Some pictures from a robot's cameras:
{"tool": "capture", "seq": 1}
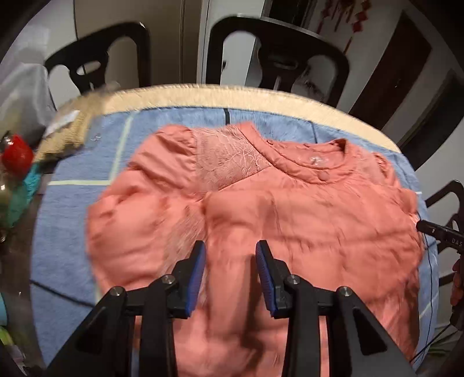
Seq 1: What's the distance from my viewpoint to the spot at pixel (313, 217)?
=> 137 mm
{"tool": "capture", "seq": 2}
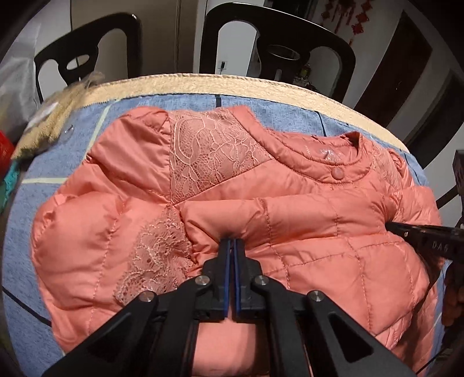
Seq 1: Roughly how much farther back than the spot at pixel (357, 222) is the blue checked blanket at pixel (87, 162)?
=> 59 mm
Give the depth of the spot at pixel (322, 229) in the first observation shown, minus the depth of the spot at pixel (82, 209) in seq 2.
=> 54 mm
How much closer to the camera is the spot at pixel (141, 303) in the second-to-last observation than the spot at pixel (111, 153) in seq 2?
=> 46 mm
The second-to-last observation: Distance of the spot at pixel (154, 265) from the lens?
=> 121 mm
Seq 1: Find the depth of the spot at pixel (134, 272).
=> 114 mm
